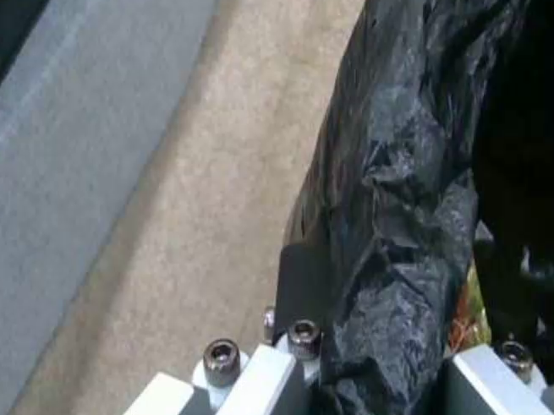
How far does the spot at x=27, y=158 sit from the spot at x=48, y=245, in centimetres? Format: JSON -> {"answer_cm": 7.8}
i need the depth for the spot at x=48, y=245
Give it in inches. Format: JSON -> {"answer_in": 16.0}
